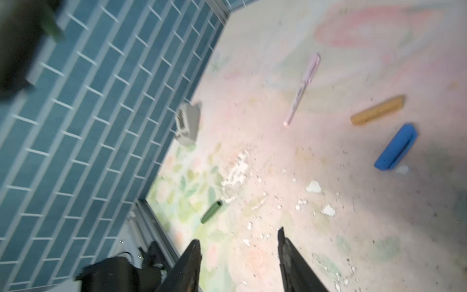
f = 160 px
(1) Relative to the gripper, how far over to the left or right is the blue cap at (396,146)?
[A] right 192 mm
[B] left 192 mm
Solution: [A]
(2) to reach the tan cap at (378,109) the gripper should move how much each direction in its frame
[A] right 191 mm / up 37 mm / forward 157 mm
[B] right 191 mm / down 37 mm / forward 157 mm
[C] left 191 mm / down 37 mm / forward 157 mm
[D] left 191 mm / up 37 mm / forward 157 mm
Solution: [A]
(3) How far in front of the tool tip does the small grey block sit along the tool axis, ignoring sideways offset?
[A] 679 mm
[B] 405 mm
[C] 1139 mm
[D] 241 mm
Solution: [B]
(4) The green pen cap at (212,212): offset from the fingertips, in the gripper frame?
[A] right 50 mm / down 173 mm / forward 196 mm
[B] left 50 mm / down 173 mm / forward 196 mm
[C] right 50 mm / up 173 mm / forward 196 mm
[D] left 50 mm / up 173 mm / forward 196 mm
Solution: [B]
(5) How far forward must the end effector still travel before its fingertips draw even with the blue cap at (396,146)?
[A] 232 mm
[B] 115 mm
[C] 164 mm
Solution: [B]
